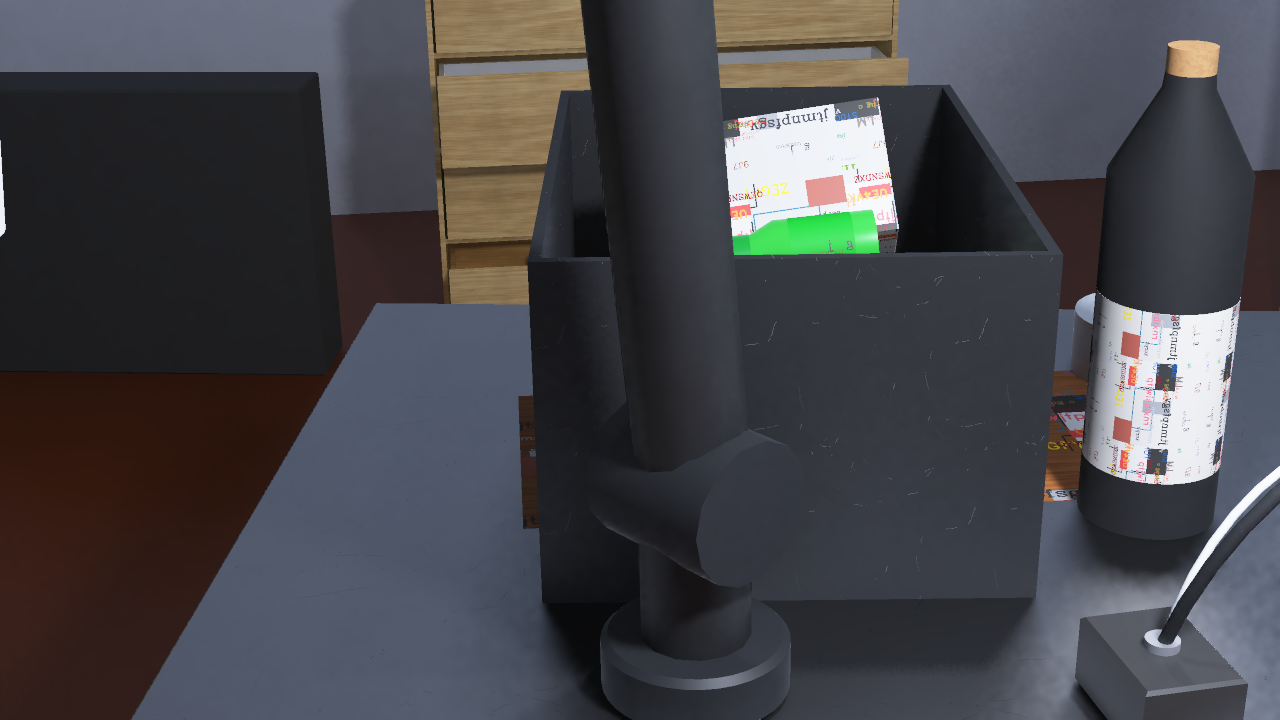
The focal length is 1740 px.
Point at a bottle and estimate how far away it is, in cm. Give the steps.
Location: (1166, 309)
Edge pixels: (1137, 537), (1196, 41)
Size in the image = √((1196 − 1137)² + (537 − 41)²) = 499 px
Real size ≈ 31.6 cm
Distance from the camera = focal length × real size / size in the image = 1740 × 31.6 / 499 = 110.2 cm
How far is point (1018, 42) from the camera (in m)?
4.32
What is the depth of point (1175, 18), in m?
4.34
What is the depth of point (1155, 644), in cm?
92.1
